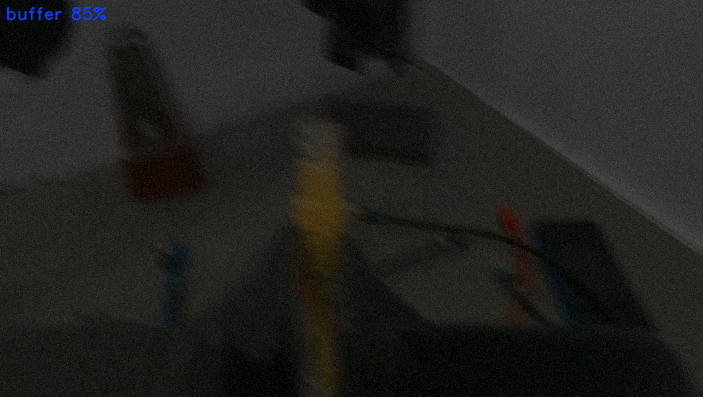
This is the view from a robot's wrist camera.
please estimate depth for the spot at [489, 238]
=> The distance between the lens and the spot at [489, 238] is 0.578 meters.
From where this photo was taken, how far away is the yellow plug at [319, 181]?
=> The yellow plug at [319, 181] is at a depth of 0.130 meters.
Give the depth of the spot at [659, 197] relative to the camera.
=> The spot at [659, 197] is at a depth of 0.601 meters.
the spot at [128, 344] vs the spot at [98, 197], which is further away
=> Between the spot at [128, 344] and the spot at [98, 197], the object deeper in the scene is the spot at [98, 197].
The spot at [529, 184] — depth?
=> From the lens, the spot at [529, 184] is about 0.644 meters away.
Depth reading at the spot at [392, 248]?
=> The camera's distance to the spot at [392, 248] comes out to 0.566 meters.
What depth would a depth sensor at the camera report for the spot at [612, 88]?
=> Seen from the camera, the spot at [612, 88] lies at a depth of 0.602 meters.
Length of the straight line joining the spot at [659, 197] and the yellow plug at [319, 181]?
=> In the real scene, the spot at [659, 197] and the yellow plug at [319, 181] are separated by 0.603 meters, point to point.
